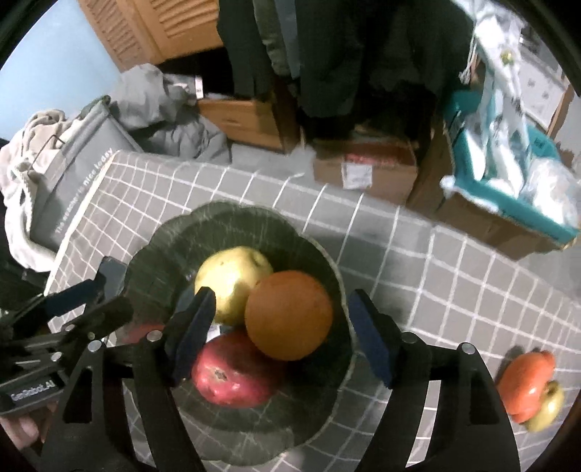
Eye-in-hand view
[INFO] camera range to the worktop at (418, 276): 16.5 cm
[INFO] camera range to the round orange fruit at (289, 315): 12.8 cm
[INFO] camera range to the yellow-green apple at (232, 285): 15.9 cm
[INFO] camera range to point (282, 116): 62.0 cm
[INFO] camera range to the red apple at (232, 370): 13.1 cm
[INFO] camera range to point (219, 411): 17.0 cm
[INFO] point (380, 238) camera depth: 19.2 cm
